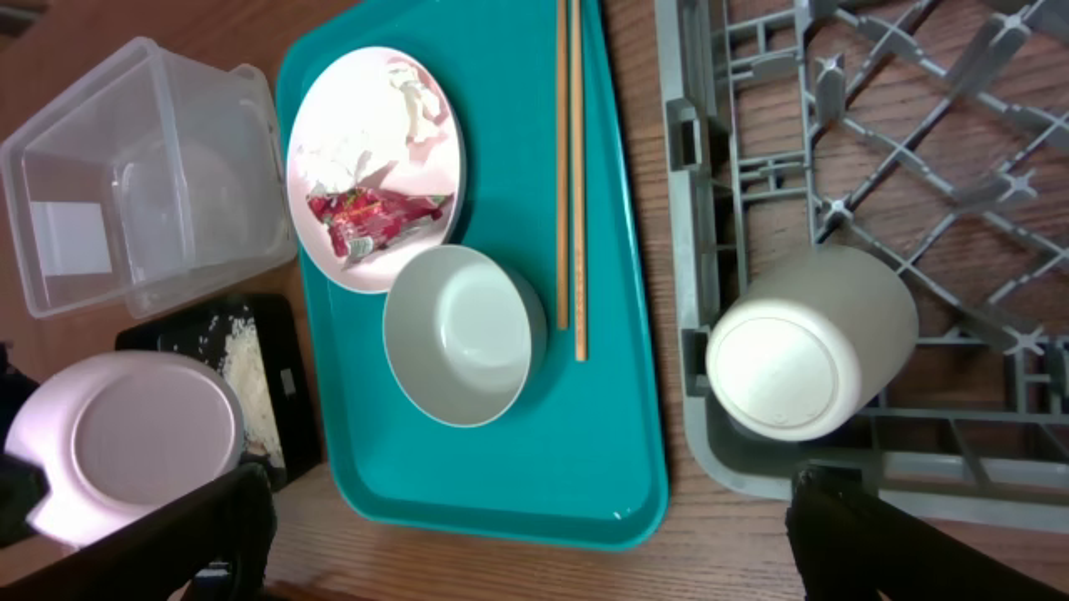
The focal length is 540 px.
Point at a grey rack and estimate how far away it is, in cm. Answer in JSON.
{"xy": [956, 484], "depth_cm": 19.3}
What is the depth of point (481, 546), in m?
0.420
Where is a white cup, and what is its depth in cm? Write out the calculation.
Position in the image: (814, 336)
Edge pixels: (752, 284), (868, 399)
Apparent size = √((868 − 752)² + (399 − 284)²) = 163 px
Real size ≈ 5.9 cm
Depth = focal length × real size ÷ apparent size = 540 × 5.9 ÷ 163 = 19.5 cm
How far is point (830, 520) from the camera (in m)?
0.082
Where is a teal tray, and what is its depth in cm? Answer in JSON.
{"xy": [552, 476], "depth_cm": 38.2}
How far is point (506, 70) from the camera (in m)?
0.370
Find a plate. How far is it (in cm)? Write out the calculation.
Position in the image: (358, 144)
Edge pixels: (374, 47), (374, 292)
Apparent size = 292 − 47 = 245 px
Real size ≈ 18.4 cm
Depth = focal length × real size ÷ apparent size = 540 × 18.4 ÷ 245 = 40.6 cm
